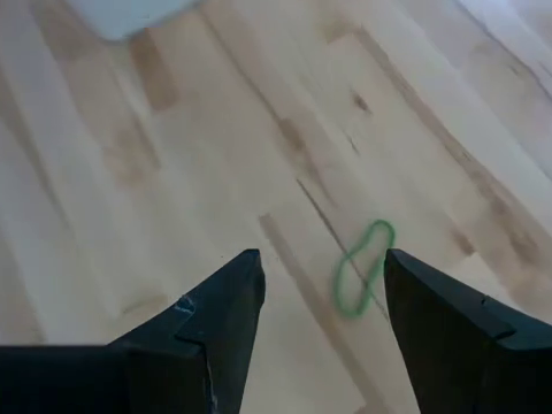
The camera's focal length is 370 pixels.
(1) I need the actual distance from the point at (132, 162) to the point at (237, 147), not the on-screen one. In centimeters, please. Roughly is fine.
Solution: ~9cm
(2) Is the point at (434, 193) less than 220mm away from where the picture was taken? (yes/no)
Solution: No.
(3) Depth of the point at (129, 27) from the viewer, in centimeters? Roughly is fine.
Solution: That's 35cm.
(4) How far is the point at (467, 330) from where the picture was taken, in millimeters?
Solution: 65mm from the camera.
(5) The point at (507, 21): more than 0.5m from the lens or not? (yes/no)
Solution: No.
